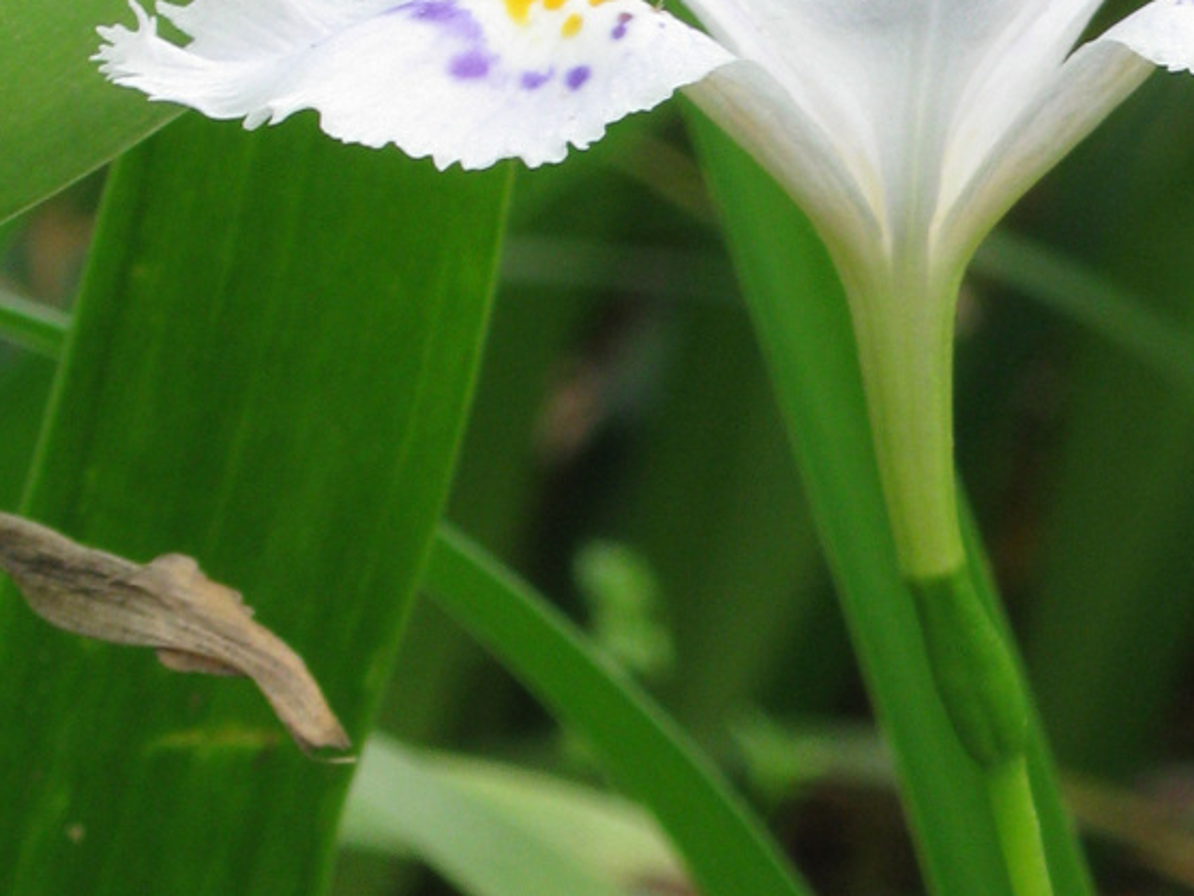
| camera depth of the fringed white petal at column 421, row 61 (inches) | 5.0 |
